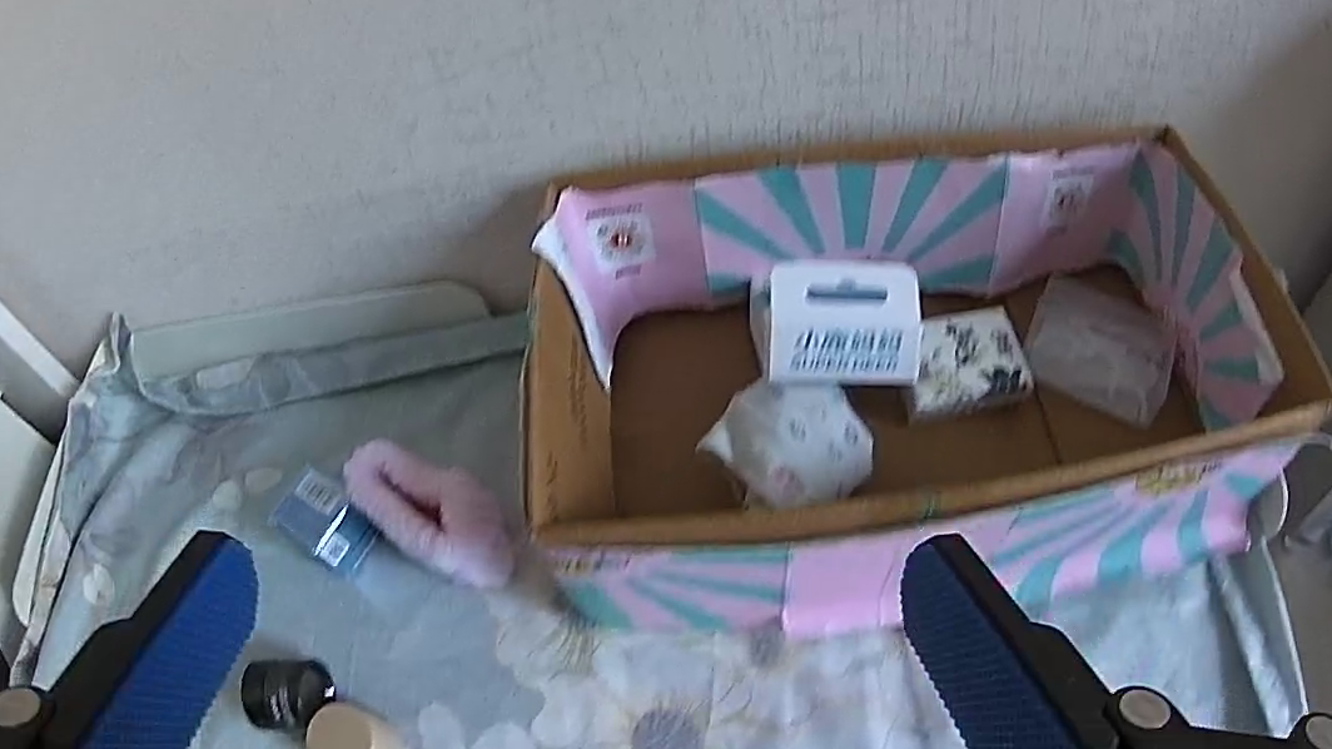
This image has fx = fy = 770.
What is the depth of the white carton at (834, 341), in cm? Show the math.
True size ≈ 4.9 cm
Edges: (834, 385), (836, 261)
Size in the image = √((836 - 834)² + (385 - 261)²) = 124 px
Distance = focal length · true size / size in the image = 770 · 4.9 / 124 = 30.4 cm
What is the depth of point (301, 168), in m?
0.343
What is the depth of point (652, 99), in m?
0.318
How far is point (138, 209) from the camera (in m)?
0.354
